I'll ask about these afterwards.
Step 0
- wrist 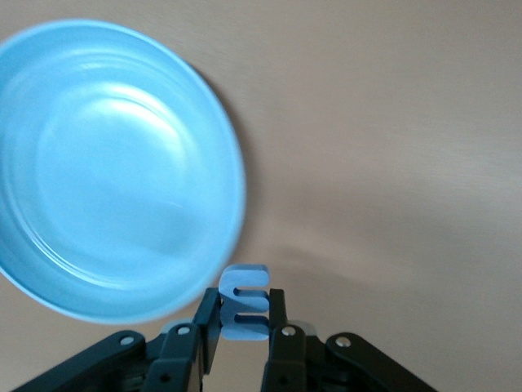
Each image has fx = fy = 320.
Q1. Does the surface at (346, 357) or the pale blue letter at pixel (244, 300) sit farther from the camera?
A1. the pale blue letter at pixel (244, 300)

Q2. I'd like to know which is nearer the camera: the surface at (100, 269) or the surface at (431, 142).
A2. the surface at (431, 142)

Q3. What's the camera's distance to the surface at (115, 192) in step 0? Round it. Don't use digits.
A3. twenty-three centimetres

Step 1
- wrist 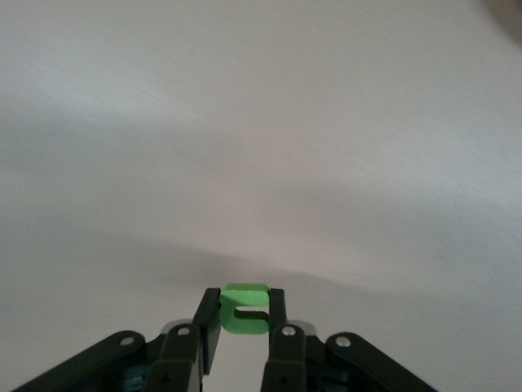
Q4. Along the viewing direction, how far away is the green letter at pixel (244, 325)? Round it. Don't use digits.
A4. fifteen centimetres

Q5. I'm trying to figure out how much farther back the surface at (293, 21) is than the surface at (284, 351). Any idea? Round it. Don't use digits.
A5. seven centimetres

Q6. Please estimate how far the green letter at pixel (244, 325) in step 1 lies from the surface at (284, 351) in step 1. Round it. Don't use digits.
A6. five centimetres

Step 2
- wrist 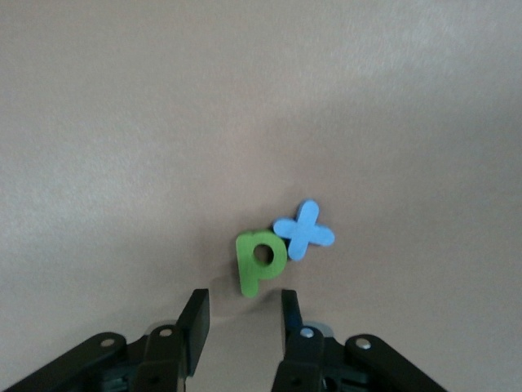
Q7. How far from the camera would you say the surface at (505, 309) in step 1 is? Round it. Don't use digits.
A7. twenty centimetres

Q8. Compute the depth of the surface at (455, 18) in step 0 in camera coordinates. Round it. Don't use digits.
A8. nineteen centimetres

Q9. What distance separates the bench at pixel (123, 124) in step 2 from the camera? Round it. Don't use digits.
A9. fifteen centimetres

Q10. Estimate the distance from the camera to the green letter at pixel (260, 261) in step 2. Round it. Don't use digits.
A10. sixteen centimetres

